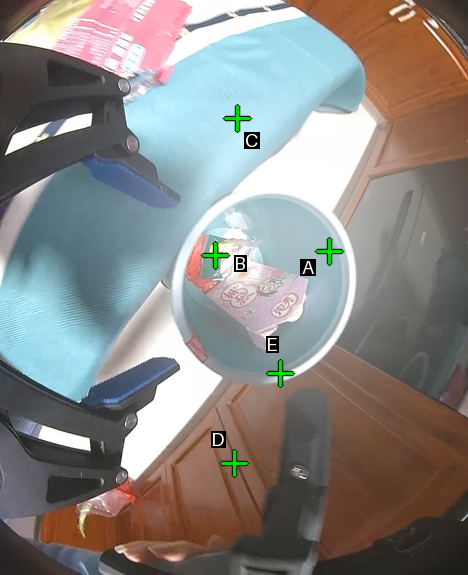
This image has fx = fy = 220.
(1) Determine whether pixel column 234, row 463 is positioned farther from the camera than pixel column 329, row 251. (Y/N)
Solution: Y.
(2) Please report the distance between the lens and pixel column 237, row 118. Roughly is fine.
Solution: Around 15 centimetres.
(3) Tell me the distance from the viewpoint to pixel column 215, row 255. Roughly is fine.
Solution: Around 41 centimetres.
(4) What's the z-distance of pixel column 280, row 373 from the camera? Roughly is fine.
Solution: Around 26 centimetres.
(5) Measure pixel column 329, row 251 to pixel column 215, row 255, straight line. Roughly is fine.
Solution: Around 21 centimetres.
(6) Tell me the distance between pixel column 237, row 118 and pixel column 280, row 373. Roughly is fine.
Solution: Around 28 centimetres.
